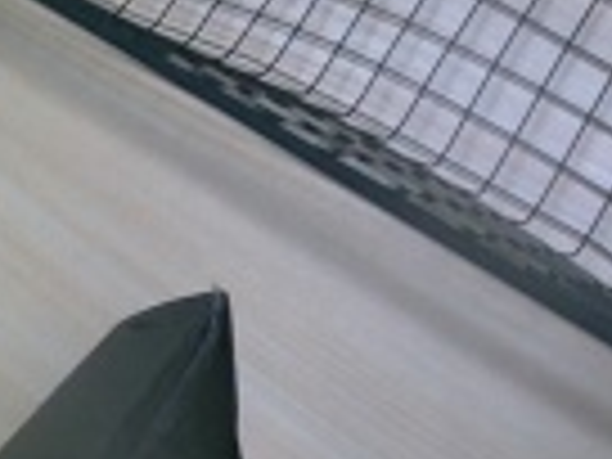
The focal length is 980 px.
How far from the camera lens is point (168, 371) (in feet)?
0.28

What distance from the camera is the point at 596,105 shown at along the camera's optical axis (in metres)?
0.22

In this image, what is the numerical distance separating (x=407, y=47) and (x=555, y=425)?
9.8 cm

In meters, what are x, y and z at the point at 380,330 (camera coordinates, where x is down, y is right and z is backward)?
(0.024, 0.018, -0.230)

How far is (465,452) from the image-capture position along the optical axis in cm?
21.5

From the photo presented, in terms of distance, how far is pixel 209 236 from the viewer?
0.26 m

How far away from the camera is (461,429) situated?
0.22 metres

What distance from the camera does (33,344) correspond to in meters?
0.28

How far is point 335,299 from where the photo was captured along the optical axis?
0.777 ft

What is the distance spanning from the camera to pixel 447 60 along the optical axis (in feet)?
0.77

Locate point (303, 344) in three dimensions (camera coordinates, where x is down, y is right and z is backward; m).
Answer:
(0.028, 0.000, -0.238)

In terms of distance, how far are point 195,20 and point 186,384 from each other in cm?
19.9

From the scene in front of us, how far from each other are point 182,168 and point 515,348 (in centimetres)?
10.2

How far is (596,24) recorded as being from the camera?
0.22 metres

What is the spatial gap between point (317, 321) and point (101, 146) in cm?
8.3

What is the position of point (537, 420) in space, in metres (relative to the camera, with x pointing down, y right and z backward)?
(0.042, 0.051, -0.209)
